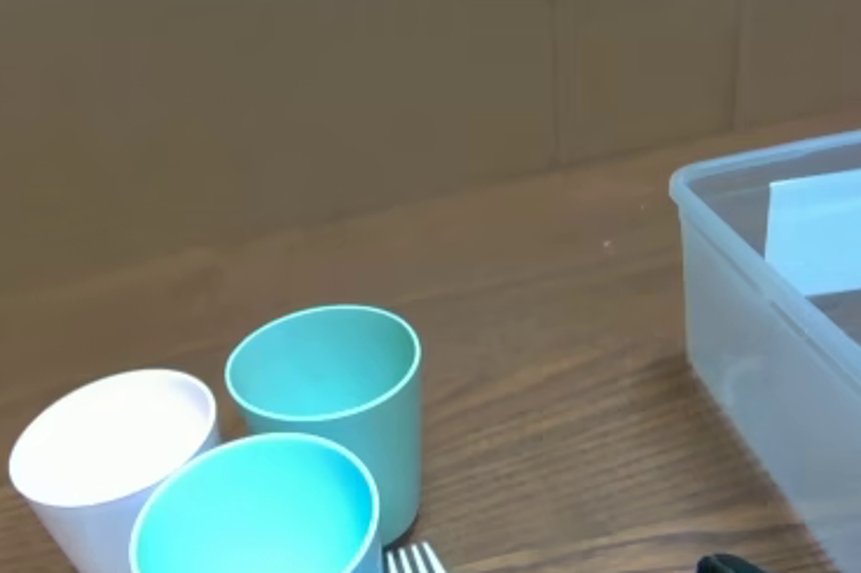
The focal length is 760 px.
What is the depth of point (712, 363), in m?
0.34
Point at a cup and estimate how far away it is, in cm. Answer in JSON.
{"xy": [108, 440], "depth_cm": 30.3}
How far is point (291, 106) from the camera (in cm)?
56.8
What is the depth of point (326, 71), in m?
0.56
